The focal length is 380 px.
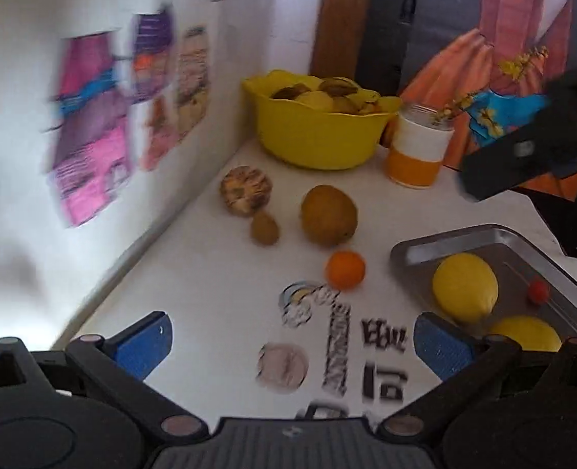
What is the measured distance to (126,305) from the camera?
25.1 centimetres

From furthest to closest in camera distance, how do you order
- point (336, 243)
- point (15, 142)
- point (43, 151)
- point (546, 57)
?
point (546, 57)
point (336, 243)
point (43, 151)
point (15, 142)

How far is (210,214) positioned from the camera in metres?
0.38

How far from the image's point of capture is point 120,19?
0.602 ft

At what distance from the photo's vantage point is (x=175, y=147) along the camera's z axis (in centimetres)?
31.4

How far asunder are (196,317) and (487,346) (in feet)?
0.69

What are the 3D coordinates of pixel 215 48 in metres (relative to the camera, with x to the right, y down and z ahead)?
(-0.075, -0.189, 0.350)

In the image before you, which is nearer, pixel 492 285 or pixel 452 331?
pixel 452 331

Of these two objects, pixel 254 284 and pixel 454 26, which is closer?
pixel 254 284

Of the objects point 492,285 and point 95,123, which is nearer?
point 95,123

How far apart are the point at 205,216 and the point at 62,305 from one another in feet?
0.62

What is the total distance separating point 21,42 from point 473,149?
0.91 meters

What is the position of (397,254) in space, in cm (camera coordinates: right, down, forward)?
(10.3, 2.0, 35.3)

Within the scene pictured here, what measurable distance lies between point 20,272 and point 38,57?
0.11 metres

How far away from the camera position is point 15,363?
0.243 ft

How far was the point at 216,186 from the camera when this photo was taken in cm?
42.8

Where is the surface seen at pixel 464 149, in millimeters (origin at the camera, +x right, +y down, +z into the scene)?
(425, -202, 831)

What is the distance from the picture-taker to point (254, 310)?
0.28 metres

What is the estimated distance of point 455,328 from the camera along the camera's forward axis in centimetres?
12.0

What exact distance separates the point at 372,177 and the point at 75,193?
408 mm

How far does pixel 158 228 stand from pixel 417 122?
1.141 ft

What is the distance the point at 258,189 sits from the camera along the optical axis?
37.0 centimetres

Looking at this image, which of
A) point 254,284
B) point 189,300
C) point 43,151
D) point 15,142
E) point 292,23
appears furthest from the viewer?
point 292,23
